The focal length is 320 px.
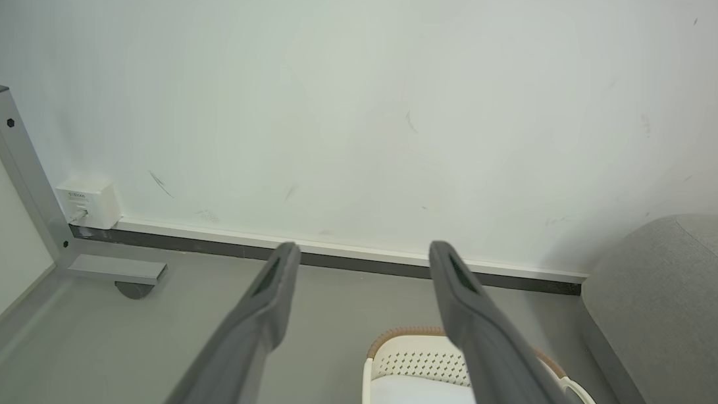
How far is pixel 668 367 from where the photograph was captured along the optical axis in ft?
1.463

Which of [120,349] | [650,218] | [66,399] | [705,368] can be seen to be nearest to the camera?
[705,368]

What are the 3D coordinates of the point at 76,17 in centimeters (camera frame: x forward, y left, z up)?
(50.2, 45.0, 29.6)

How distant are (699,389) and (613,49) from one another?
1.713 ft

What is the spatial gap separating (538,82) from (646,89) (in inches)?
7.69

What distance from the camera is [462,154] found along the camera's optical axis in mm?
623

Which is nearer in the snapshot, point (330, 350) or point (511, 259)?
point (330, 350)

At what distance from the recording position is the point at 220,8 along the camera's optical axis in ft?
1.640

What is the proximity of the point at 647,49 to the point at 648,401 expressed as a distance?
1.861 feet

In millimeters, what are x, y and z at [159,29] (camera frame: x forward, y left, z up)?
(513, 317, 275)

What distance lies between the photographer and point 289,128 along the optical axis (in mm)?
598

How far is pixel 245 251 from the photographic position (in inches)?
29.19

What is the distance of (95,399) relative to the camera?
0.451 m

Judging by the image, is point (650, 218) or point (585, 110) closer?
point (585, 110)

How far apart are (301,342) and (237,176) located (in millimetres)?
352

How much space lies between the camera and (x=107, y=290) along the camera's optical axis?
2.031 ft

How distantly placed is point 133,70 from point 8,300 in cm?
42.5

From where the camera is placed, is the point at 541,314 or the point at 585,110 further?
the point at 541,314

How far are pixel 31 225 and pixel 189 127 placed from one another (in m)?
0.304

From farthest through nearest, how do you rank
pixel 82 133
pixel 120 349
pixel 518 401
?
pixel 82 133 > pixel 120 349 > pixel 518 401

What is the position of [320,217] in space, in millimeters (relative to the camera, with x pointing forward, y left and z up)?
(701, 84, -35)

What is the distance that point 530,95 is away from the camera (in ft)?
1.849

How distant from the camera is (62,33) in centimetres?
51.3
